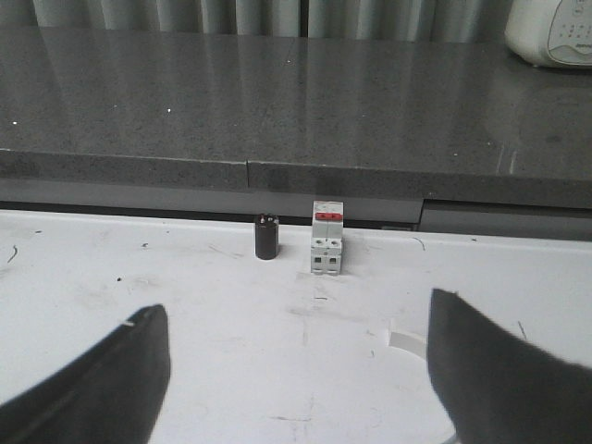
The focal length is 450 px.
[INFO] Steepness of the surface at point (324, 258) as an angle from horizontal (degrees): 89
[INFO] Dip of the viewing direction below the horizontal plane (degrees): 36
